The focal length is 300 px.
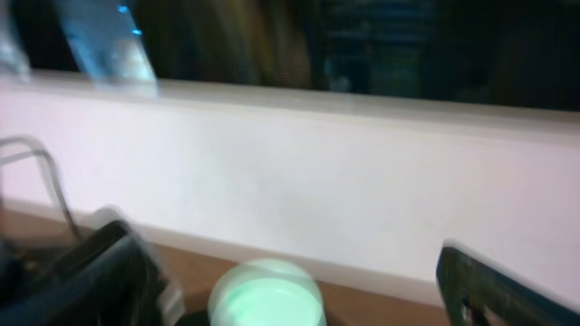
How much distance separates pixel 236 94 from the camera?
64.3 centimetres

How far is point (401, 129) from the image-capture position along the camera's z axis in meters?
0.577

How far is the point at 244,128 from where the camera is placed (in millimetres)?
651

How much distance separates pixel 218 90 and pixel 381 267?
53.8 cm

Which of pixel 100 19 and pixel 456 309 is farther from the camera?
pixel 100 19

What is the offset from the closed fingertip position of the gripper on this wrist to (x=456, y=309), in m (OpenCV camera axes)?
(0.049, 0.008, -0.010)

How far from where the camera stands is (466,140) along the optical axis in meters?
0.555

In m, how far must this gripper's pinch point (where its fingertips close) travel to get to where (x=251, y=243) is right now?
0.638

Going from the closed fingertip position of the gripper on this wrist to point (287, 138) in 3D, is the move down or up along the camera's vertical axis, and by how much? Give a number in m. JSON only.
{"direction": "up", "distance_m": 0.086}

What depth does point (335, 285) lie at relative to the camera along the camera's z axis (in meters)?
0.619

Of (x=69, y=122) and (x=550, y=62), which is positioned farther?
(x=69, y=122)

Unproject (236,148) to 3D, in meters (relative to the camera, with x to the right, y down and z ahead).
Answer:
(-0.116, -0.031, 0.665)

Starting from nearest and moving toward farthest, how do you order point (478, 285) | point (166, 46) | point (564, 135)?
point (478, 285) → point (564, 135) → point (166, 46)

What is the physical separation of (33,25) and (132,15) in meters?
0.292

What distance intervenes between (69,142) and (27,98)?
16.2 centimetres

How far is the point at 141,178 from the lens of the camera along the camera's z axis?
741 millimetres

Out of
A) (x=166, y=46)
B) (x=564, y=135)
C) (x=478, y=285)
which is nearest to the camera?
(x=478, y=285)

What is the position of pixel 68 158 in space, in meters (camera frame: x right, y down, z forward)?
(-0.589, -0.008, 0.783)

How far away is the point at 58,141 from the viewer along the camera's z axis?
778mm

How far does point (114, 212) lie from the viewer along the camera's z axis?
30.83 inches

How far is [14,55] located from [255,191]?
2.435 feet

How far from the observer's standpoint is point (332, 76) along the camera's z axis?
24.14 inches

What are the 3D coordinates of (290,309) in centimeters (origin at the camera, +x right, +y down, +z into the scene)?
(0.5, 25.4, 50.5)

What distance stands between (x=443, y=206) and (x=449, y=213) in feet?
0.056

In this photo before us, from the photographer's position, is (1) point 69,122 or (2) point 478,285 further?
(1) point 69,122

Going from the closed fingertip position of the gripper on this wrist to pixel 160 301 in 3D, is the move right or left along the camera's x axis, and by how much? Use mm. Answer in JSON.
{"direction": "left", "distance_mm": 138}

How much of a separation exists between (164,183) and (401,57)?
0.609 metres
